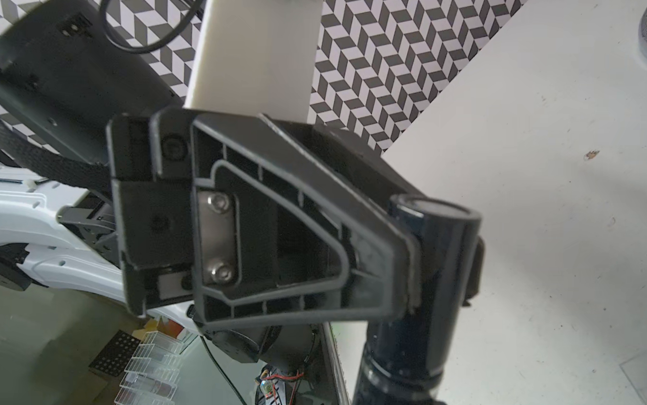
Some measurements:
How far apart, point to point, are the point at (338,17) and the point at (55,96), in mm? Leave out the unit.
458
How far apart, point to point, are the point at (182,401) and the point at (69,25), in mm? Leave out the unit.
571
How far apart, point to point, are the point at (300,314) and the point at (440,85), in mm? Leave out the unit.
603
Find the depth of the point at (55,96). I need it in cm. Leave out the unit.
16.0
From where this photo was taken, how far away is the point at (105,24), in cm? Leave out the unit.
16.7
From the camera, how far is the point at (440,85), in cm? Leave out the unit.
59.3
